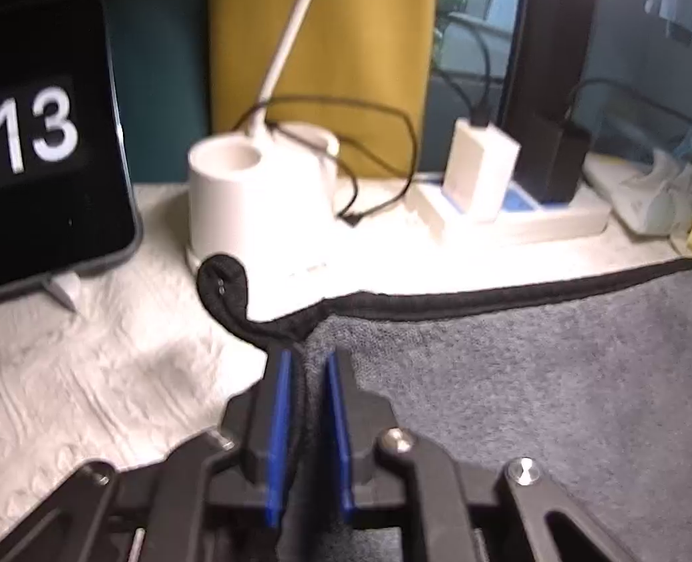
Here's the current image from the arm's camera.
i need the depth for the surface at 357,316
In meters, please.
0.149 m.

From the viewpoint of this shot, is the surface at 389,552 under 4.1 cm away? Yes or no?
No.

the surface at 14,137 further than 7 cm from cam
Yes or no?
Yes.

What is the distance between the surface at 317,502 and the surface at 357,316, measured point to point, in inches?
2.7 in.

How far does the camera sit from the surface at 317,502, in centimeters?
10.1 cm.

